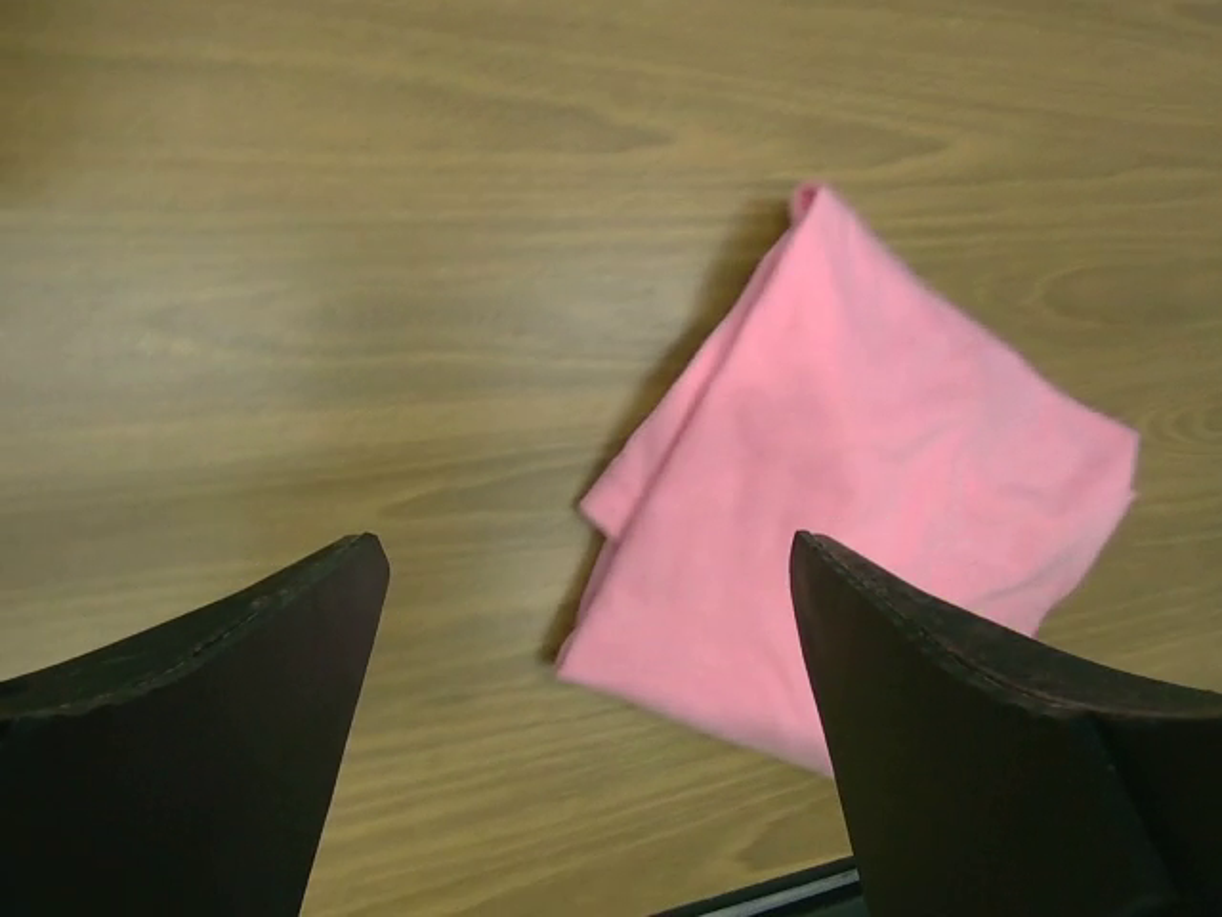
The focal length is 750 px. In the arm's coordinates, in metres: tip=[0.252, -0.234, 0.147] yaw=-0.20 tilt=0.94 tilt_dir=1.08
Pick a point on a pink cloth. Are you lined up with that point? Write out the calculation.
Pink cloth: at (846, 409)
Where the gripper would land, going straight down: (470, 512)
Offset right in the image ≈ 0.136 m
Offset up in the image ≈ 0.038 m
Image right, in the arm's axes = (cos(yaw), sin(yaw)) = (cos(-0.20), sin(-0.20)) = (0.980, -0.199)
Image up, in the arm's axes = (-sin(yaw), cos(yaw)) = (0.199, 0.980)
Move = offset right × image right + offset up × image up = 0.136 × (0.980, -0.199) + 0.038 × (0.199, 0.980) = (0.141, 0.010) m
Target = tip + move = (0.252, -0.234) + (0.141, 0.010) = (0.393, -0.224) m
Distance to move = √(0.141² + 0.010²) = 0.141 m
Lined up (within 0.02 m)? 0.141 ≥ 0.02, so no
